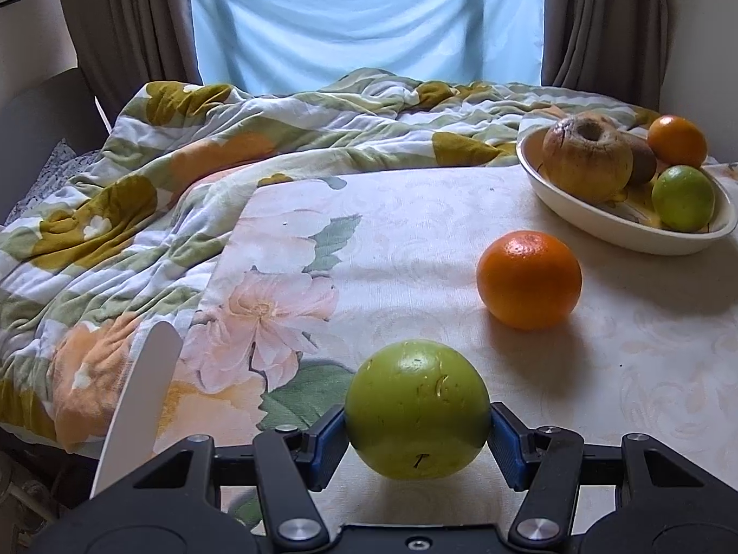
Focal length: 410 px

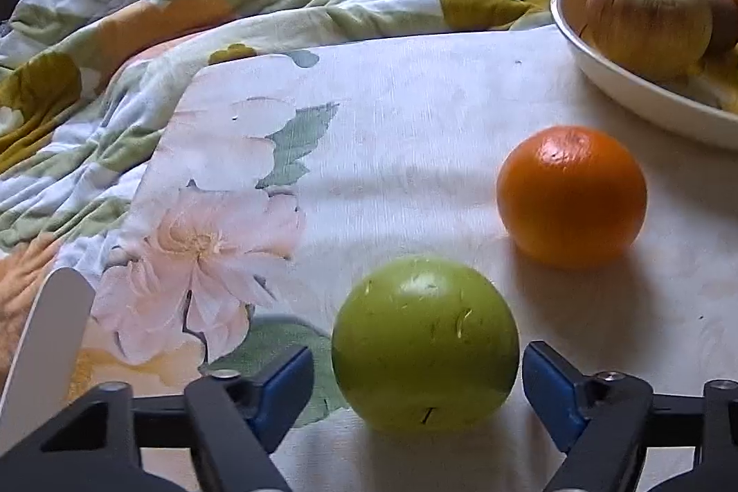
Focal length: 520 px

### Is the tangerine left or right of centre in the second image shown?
Right.

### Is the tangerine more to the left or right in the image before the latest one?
Right.

